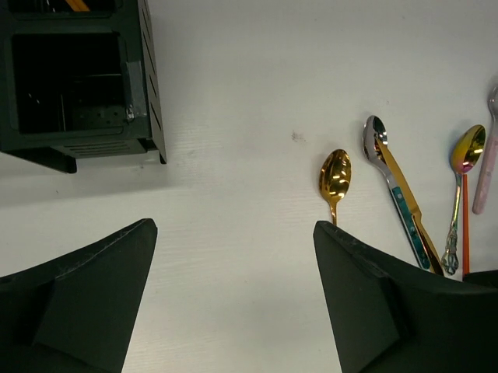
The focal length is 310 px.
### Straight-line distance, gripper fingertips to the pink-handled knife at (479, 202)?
Distance from the claw tips to the pink-handled knife at (479, 202) is estimated at 0.423 m.

